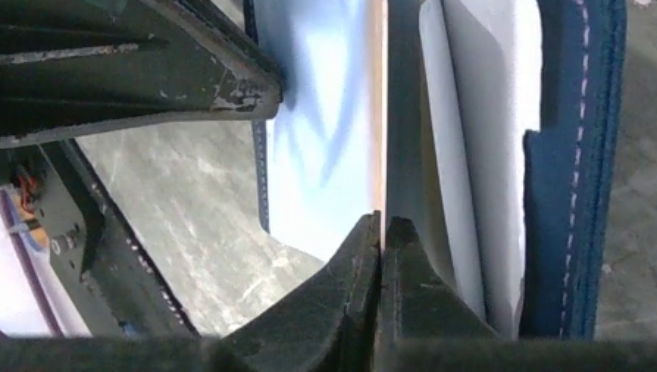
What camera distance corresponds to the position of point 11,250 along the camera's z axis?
55.3 cm

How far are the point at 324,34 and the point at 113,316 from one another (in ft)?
0.909

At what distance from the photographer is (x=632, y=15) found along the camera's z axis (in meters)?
0.112

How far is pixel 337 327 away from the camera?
84mm

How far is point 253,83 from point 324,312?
102 mm

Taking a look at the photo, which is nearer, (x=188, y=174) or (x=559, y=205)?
(x=559, y=205)

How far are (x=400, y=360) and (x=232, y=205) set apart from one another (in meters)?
0.224

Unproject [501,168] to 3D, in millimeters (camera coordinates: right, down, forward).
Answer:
(38, -4, 136)

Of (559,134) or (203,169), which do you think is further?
(203,169)

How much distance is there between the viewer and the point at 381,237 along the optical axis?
128 mm

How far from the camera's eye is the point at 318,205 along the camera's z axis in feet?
0.641

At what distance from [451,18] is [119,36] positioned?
0.082m

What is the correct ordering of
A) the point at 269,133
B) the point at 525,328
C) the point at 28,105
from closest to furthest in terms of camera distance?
the point at 525,328
the point at 28,105
the point at 269,133

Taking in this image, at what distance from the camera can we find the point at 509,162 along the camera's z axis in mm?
135

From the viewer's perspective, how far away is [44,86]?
6.74 inches

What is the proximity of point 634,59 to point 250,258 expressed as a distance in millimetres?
175

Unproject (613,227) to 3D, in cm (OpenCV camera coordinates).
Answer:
(6.1, 0.9, 13.0)

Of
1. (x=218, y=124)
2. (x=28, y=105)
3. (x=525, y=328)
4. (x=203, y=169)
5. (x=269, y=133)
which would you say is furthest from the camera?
(x=203, y=169)

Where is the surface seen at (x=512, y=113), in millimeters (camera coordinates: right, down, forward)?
(39, -15, 132)

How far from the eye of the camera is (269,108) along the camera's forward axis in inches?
7.34

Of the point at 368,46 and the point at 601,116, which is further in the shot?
the point at 368,46

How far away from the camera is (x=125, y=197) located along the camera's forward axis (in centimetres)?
33.5

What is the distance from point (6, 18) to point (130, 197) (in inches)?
7.10
